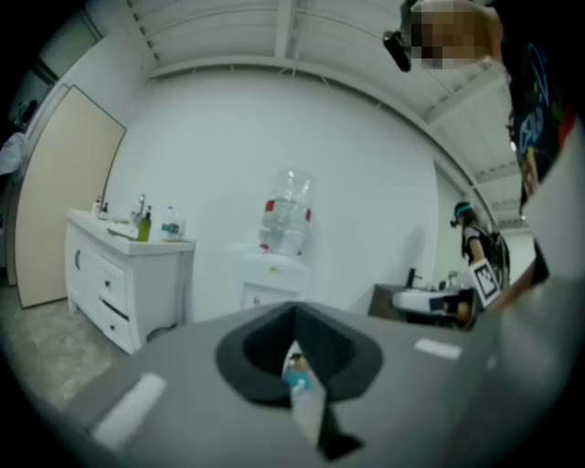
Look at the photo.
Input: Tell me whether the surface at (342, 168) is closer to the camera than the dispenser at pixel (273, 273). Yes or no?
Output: No
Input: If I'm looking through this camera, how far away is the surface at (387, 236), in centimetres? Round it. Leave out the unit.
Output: 102
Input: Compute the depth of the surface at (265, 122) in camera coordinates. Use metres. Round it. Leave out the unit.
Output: 0.91
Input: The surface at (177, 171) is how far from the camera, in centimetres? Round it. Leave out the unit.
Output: 78
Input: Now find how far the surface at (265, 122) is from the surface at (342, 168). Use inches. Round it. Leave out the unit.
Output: 28
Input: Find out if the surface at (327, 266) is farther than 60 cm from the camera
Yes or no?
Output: Yes
